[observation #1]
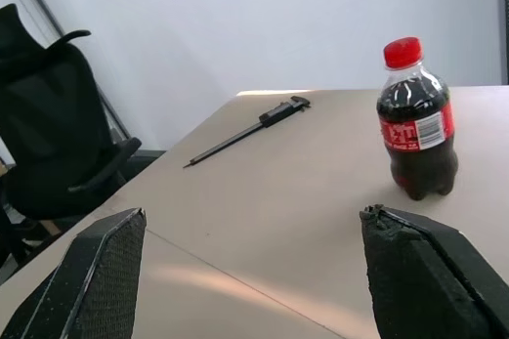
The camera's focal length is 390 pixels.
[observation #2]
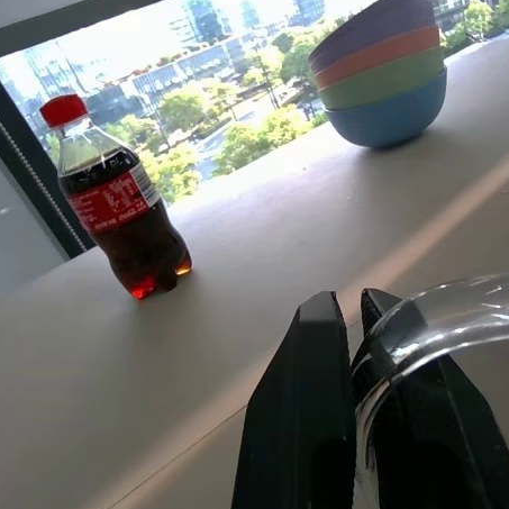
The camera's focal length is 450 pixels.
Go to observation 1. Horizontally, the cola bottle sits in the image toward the right.
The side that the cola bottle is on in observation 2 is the left.
